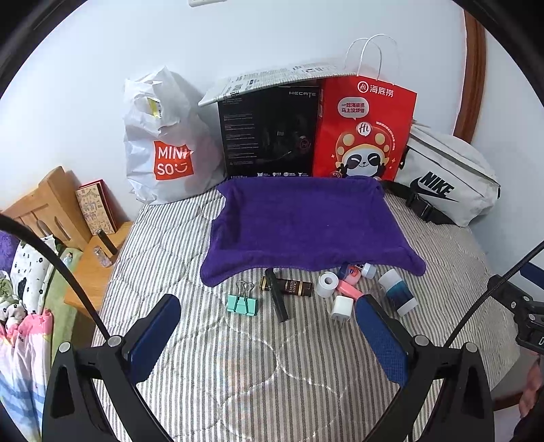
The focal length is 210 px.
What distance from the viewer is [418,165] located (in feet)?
1.334

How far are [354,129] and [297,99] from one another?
0.140m

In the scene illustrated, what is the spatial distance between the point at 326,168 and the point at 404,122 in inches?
9.26

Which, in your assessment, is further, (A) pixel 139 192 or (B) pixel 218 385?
(A) pixel 139 192

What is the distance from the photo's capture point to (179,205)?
1.494ft

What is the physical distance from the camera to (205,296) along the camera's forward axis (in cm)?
30.7

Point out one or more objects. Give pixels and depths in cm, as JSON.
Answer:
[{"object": "purple towel", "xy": [306, 224], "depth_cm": 39.6}, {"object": "striped bed", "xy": [238, 374], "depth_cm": 22.7}]

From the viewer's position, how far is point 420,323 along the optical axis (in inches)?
9.89

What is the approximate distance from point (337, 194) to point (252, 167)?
0.682 ft

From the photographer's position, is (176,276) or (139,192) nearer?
(176,276)

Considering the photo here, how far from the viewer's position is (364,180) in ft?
1.447

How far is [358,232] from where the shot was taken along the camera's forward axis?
1.250ft

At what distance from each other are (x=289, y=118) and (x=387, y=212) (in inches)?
11.08

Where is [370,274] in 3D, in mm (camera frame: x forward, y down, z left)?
(307, 63, -166)

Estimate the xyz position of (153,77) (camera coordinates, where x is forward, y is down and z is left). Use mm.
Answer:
(254, -290, 210)

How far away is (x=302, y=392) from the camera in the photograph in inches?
8.20

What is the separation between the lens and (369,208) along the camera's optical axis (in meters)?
0.426

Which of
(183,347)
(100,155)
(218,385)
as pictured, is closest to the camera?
(218,385)
